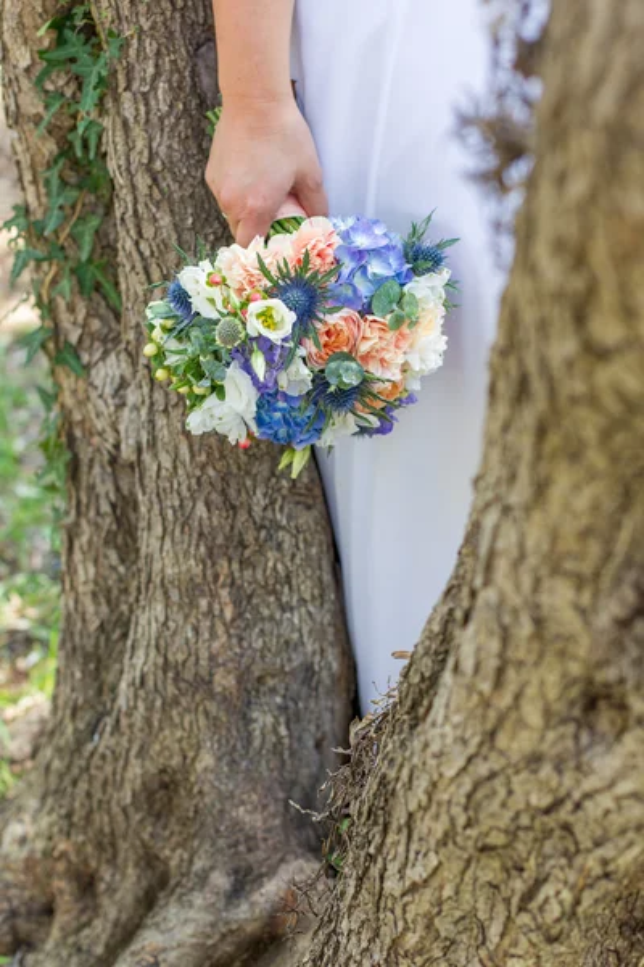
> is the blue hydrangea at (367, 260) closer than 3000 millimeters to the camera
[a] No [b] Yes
[b]
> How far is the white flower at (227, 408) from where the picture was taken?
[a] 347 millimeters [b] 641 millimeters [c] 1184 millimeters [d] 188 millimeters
[c]
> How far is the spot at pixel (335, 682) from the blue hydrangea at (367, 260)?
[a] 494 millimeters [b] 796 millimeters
[a]
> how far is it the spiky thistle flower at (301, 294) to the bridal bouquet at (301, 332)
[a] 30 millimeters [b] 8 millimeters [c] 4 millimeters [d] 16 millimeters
[a]
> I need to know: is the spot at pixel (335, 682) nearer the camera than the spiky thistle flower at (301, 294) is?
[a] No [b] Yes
[a]
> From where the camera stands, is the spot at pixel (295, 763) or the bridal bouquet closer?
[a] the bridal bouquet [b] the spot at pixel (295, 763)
[a]
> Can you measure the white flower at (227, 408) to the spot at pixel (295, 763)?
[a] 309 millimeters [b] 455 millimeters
[b]
